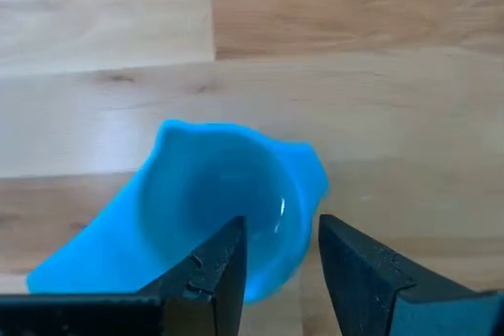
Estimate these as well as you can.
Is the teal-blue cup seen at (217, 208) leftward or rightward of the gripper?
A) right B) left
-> B
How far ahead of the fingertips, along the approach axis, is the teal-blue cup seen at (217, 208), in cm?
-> 2.1 centimeters.
